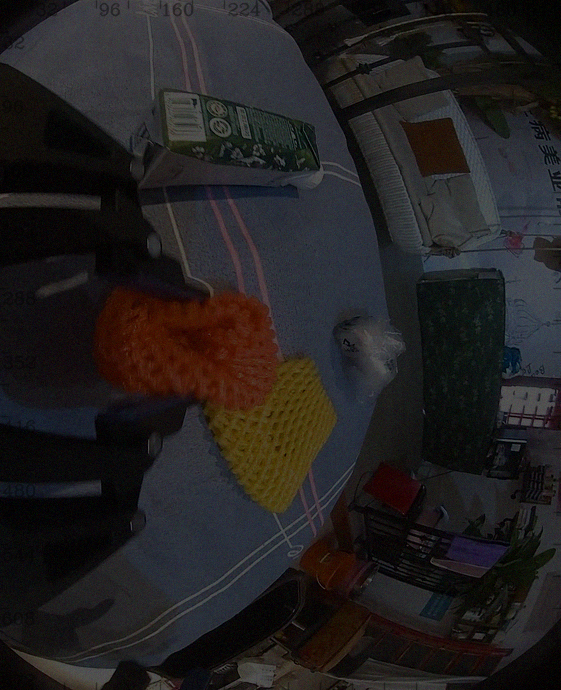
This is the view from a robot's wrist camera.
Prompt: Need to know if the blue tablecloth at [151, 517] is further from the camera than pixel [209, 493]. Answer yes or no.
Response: No

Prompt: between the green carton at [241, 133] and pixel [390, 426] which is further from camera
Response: Pixel [390, 426]

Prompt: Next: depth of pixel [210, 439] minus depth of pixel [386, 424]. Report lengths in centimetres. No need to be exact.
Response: -133 cm

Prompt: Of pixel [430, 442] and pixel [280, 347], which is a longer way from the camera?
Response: Pixel [430, 442]

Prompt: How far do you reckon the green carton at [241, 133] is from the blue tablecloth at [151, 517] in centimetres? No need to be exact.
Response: 22 cm

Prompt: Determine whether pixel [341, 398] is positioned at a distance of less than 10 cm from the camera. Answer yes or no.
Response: No

